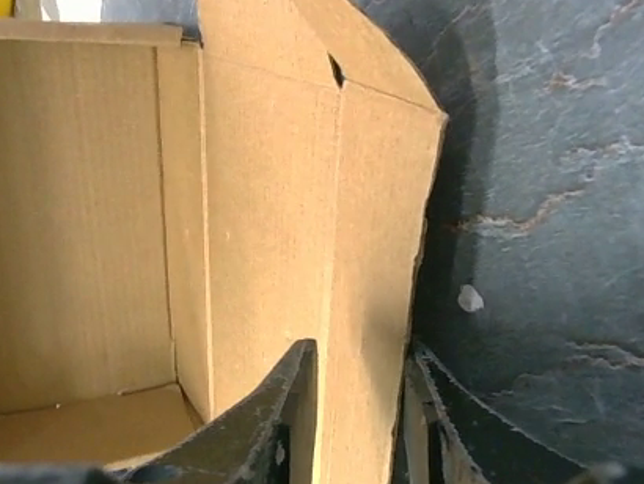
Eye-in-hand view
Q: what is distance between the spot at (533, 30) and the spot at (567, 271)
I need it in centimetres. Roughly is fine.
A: About 4 centimetres apart.
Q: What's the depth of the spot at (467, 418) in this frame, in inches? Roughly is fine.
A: It's 4 inches away.
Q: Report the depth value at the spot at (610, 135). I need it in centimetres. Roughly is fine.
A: The spot at (610, 135) sits about 10 centimetres away.
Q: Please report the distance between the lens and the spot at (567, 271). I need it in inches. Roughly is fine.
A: That's 4 inches.
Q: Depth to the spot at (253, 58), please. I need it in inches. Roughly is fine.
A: Looks like 8 inches.
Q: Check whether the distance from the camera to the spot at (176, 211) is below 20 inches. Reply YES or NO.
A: YES
